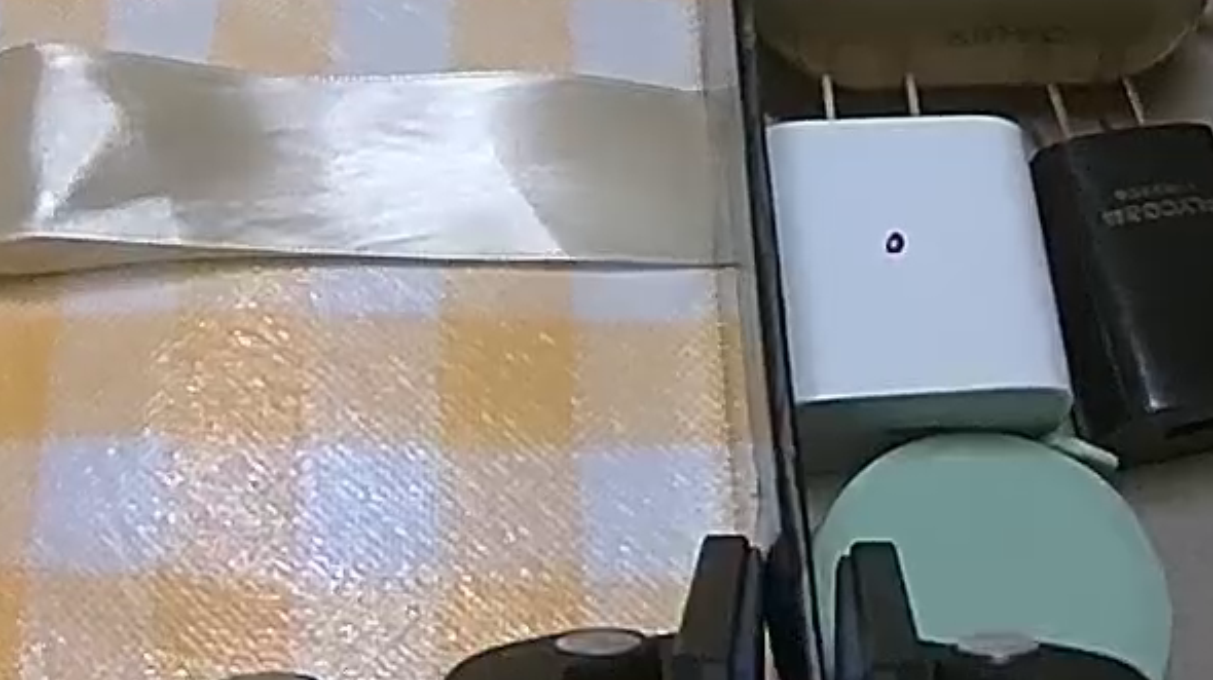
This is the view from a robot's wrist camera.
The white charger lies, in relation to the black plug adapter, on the left side of it in the image.
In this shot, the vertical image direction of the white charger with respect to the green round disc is up.
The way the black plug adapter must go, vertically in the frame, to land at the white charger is up.
